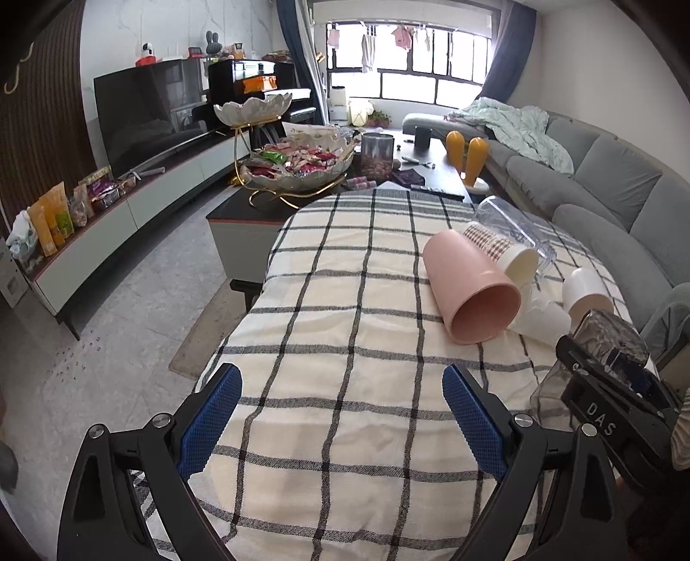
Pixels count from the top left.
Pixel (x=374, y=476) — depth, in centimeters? 14.9cm
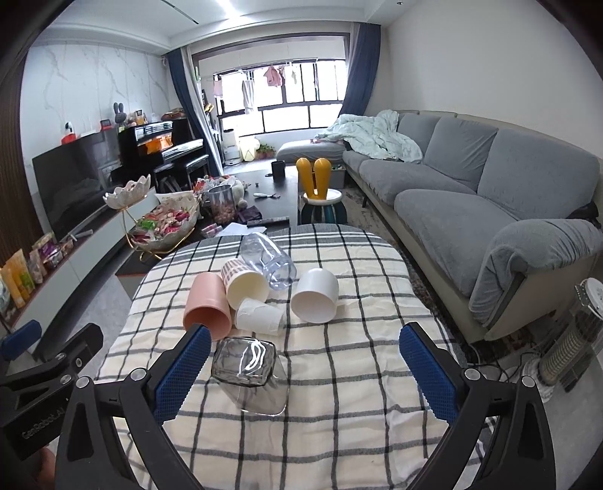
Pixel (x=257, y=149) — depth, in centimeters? 428.4cm
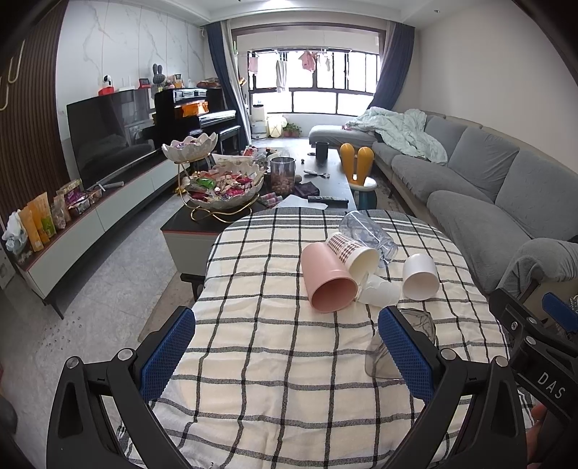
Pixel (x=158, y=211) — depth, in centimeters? 171.4cm
